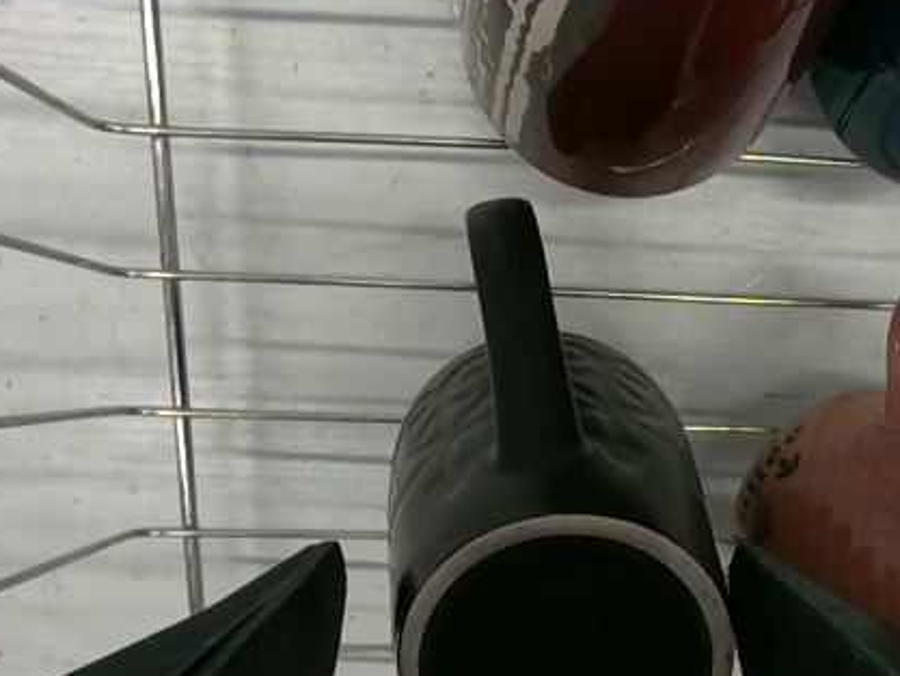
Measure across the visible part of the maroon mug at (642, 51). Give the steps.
Physical span: about 5.9 cm
Opposite edges: (465, 51), (812, 51)
Apparent span = 812 - 465 = 347 px
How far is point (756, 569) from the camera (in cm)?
13.0
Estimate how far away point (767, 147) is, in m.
0.203
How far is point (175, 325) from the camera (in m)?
0.212
